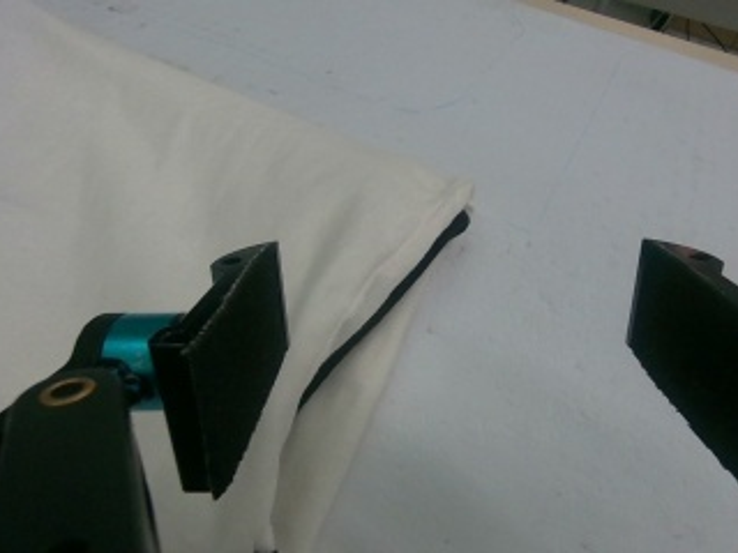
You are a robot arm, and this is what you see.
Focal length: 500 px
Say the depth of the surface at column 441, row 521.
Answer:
0.137 metres
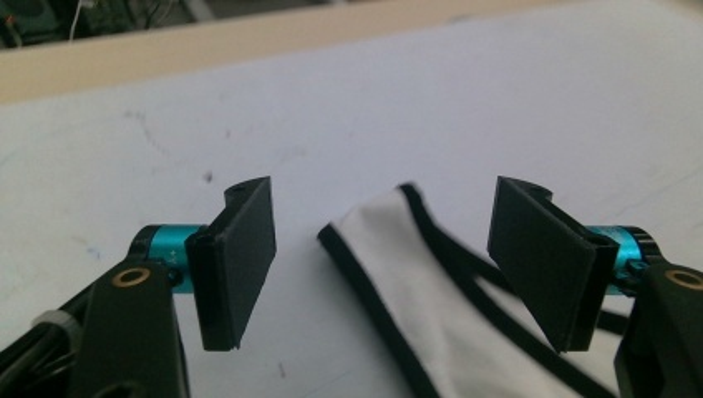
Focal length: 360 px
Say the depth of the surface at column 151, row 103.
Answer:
0.213 metres
